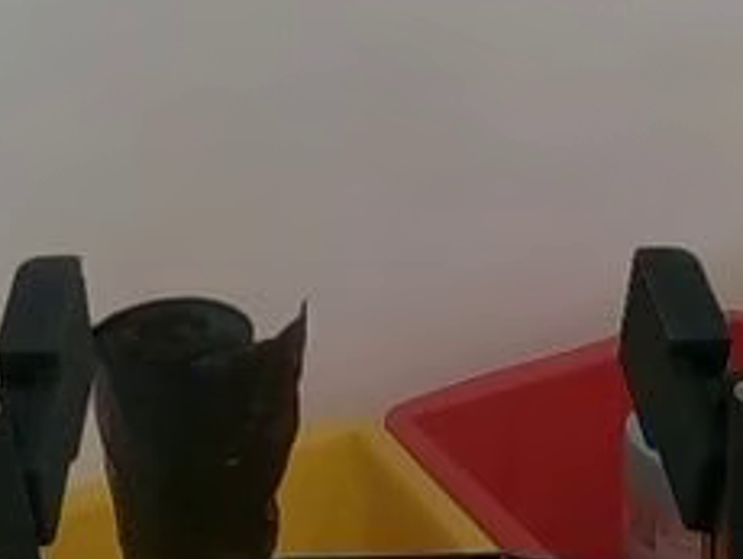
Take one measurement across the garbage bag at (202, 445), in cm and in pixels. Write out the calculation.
Real size: about 5.2 cm
Edge pixels: (104, 445), (292, 445)
Apparent size = 292 - 104 = 188 px
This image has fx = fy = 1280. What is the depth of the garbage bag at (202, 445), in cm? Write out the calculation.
Depth = focal length * real size / apparent size = 1280 * 5.2 / 188 = 35.4 cm
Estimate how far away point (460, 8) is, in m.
0.537
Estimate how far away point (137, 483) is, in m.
0.353
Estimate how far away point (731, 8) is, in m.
0.597
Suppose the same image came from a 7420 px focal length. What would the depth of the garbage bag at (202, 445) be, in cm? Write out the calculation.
Depth = focal length * real size / apparent size = 7420 * 5.2 / 188 = 205.2 cm
